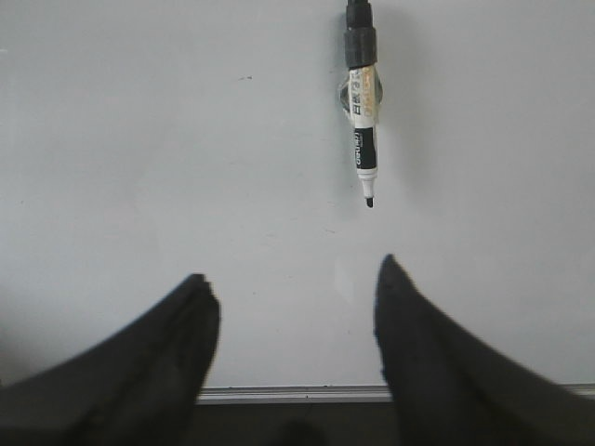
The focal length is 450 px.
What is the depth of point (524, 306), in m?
0.386
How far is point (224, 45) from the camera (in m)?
0.305
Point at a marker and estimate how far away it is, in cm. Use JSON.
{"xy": [363, 90], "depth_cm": 29.2}
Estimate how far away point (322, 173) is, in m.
0.339
